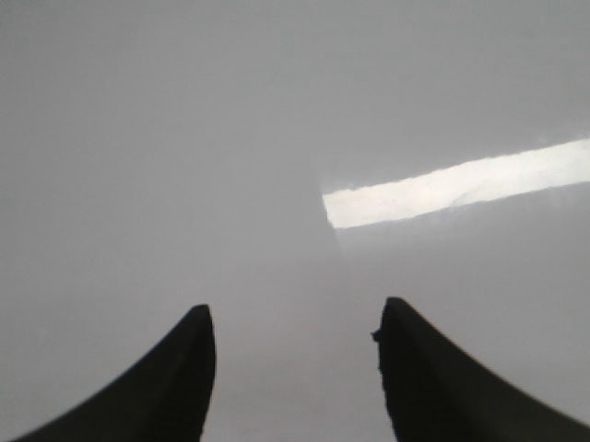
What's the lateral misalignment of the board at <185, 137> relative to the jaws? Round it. 9 cm left to line up with the board at <185, 137>.
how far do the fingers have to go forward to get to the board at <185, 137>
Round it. The board at <185, 137> is 25 cm ahead.
